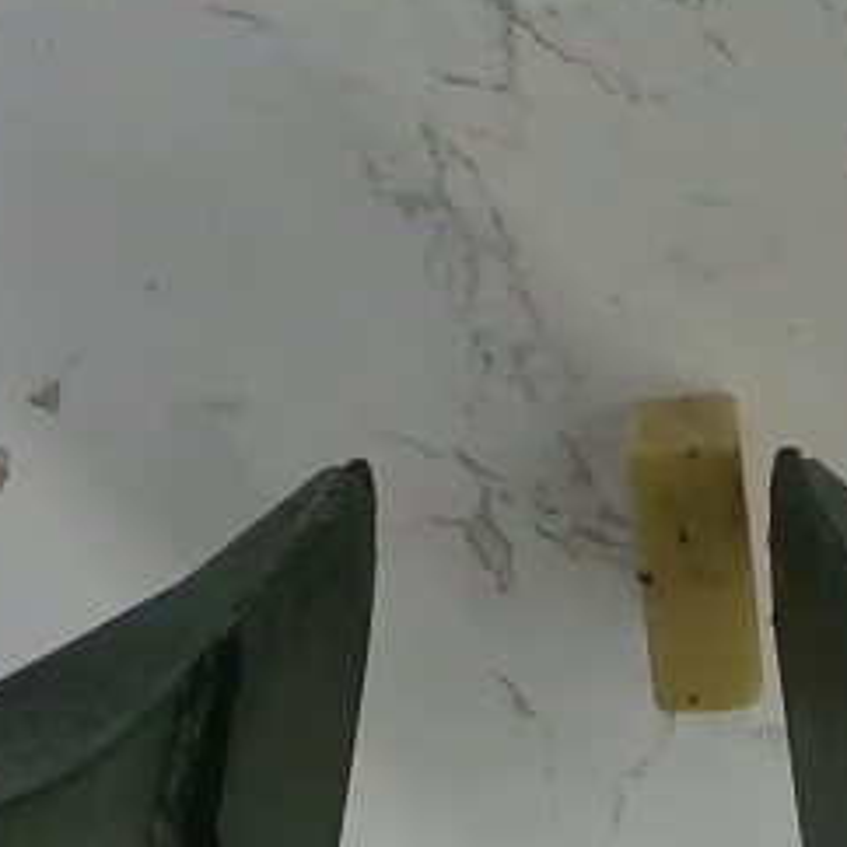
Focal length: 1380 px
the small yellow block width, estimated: 0.5 in
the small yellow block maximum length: 1.4 in
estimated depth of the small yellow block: 6.1 in
